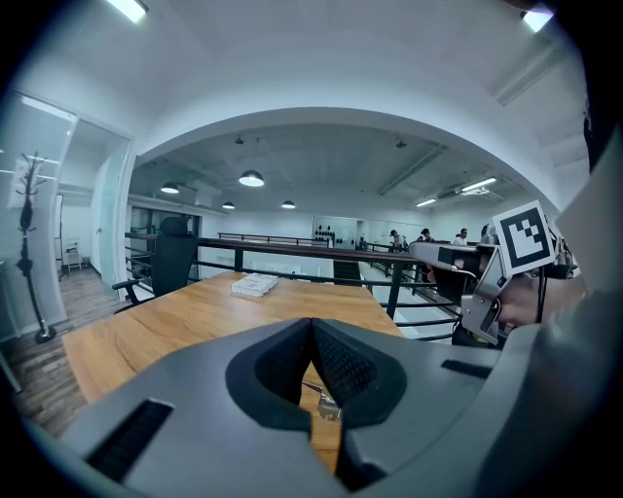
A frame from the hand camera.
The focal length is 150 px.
Input: In this photo, does point (323, 288) lie less than 1.8 metres from the point the shot was taken from?
Output: Yes
Input: Distance of point (181, 243) from the lens? Use a full sentence.
Output: The depth of point (181, 243) is 0.999 metres.
Input: As seen in the photo, which lies farther from the camera: point (397, 295) or point (360, 315)? Use a full sentence.
Output: Given point (397, 295) and point (360, 315), the farther one from the lens is point (397, 295).
Input: Tell me if point (345, 307) is nearer to the camera than 0.9 metres.
Output: Yes
Input: Figure out whether point (437, 254) or point (398, 259) is nearer the camera. Use a full sentence.
Output: Of the two, point (398, 259) and point (437, 254), the one nearest the camera is point (437, 254).
